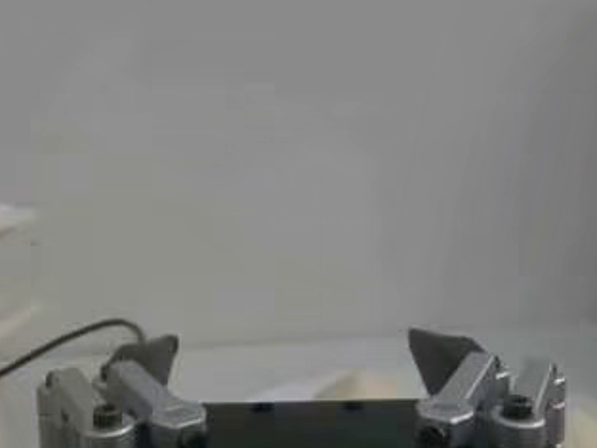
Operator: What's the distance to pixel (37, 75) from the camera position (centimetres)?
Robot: 61.8cm.
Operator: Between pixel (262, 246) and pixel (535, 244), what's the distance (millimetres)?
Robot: 309mm.
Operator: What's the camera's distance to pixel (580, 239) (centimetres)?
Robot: 72.5cm.
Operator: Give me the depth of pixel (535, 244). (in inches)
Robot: 28.2in.
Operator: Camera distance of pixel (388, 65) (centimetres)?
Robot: 65.8cm.
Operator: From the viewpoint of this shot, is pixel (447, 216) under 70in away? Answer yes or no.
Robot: Yes.
